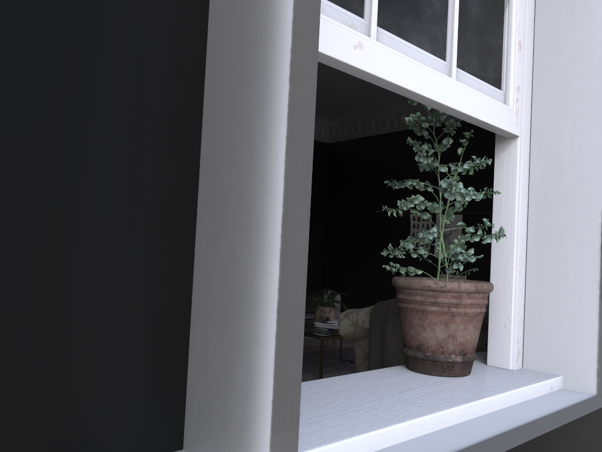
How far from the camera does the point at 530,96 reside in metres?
2.14

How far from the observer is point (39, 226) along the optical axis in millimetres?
875

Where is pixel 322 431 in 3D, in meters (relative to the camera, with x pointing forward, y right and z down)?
(1.22, 0.05, 0.45)

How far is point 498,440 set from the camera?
1.35 m

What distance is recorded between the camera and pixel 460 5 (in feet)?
5.95

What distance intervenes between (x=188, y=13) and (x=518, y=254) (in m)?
1.58

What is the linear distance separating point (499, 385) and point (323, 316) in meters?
3.77

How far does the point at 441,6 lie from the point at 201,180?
1147 mm

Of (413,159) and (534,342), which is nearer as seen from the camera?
(534,342)

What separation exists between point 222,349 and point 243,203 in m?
0.28

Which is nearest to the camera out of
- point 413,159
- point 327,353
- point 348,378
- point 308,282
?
point 348,378

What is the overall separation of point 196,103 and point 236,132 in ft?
0.48

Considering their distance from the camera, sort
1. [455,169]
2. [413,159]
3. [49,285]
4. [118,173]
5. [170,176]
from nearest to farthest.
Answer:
1. [49,285]
2. [118,173]
3. [170,176]
4. [455,169]
5. [413,159]

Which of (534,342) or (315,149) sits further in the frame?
(315,149)

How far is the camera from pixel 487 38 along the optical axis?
194 cm

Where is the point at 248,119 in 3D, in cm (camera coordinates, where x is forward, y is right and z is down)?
(97, -10, -22)

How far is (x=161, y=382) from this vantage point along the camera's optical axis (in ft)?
3.37

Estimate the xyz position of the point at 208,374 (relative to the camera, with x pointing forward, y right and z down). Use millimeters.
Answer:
(1012, -180, 268)

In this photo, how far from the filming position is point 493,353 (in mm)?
2101

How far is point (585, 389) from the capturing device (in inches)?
75.8

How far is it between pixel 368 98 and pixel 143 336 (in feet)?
26.0

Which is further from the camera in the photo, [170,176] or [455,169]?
[455,169]

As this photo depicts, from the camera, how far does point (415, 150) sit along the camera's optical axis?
193cm
